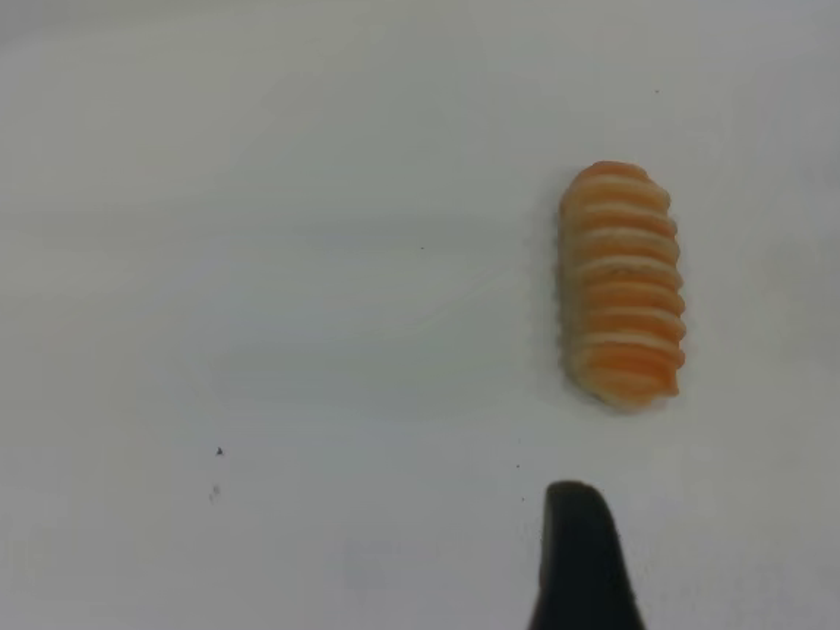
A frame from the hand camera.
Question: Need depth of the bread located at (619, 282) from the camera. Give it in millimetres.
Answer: 471 mm

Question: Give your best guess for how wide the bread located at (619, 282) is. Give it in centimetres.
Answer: 6.6 cm

